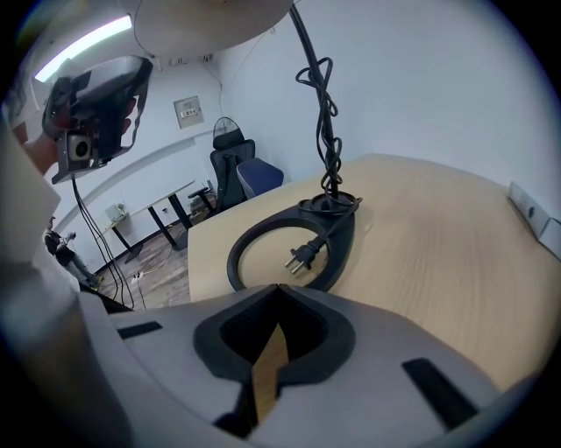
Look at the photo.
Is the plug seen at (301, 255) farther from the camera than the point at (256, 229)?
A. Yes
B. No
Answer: B.
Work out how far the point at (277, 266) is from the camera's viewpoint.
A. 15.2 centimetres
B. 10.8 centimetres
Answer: A.
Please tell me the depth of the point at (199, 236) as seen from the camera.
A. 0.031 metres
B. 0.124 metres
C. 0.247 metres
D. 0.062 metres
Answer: C.
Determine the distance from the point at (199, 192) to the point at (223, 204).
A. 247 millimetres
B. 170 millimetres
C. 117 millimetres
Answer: A.
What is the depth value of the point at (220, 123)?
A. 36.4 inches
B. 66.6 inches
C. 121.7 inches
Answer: B.
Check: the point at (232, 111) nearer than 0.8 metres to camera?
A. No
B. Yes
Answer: A.
